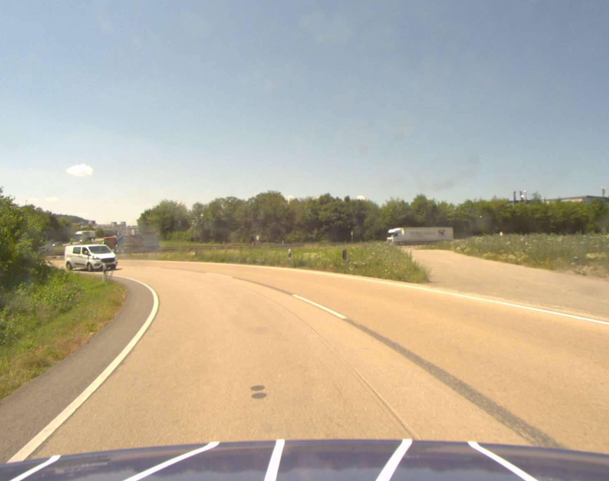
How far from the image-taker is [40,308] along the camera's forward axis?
9.22 meters

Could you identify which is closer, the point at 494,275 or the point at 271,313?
the point at 271,313

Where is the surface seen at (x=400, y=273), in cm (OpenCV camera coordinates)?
(344, 122, 1387)

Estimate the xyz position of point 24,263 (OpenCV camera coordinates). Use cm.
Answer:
(-1095, 92, 1388)

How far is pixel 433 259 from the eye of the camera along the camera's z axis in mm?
29509

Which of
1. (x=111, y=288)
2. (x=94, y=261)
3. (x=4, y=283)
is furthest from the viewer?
(x=94, y=261)

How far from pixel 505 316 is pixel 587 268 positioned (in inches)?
460

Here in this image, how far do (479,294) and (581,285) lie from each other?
415cm

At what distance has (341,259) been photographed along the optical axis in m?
19.0

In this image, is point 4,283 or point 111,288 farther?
point 111,288

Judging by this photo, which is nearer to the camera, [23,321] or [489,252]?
[23,321]

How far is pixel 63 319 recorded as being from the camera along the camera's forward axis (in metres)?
10.2

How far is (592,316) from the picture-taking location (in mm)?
7847

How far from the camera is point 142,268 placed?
91.6ft

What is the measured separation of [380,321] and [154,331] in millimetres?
4764

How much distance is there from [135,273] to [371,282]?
17189 mm

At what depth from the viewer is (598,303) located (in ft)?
30.9

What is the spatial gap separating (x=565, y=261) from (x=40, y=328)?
20.2 m

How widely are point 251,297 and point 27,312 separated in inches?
240

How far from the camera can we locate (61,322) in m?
9.70

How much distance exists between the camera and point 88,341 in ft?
23.6

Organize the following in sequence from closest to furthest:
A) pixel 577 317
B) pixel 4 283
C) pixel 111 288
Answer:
pixel 577 317, pixel 4 283, pixel 111 288

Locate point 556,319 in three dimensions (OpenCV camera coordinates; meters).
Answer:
(4.93, 1.56, 7.68)
